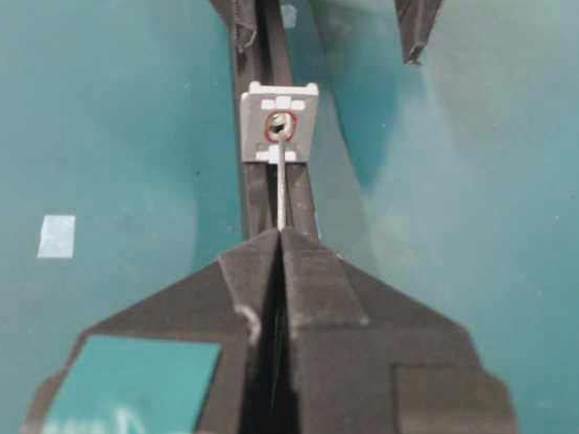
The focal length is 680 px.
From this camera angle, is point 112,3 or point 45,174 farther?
point 112,3

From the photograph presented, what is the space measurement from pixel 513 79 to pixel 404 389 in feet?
0.884

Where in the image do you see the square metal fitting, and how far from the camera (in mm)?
(280, 122), 195 mm

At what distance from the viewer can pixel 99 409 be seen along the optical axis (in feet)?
0.254

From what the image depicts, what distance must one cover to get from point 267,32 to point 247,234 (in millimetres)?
93

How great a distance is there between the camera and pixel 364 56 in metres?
0.315

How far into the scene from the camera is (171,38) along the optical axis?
1.002 feet

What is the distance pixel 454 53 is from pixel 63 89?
0.180 meters

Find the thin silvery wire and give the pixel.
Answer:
(281, 189)

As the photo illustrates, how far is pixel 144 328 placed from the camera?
0.092 m

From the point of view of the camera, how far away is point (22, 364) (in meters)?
0.195

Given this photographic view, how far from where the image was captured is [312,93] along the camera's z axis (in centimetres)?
18.9

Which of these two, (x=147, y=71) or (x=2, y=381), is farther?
(x=147, y=71)

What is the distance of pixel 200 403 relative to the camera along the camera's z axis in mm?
78

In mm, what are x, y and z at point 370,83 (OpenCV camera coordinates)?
(36, -59, 302)

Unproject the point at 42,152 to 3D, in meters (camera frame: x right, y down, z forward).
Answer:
(-0.091, -0.024, 0.250)

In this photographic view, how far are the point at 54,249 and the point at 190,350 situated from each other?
5.98 inches

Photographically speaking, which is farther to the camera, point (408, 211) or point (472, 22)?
point (472, 22)

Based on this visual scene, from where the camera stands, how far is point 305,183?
20.4 cm
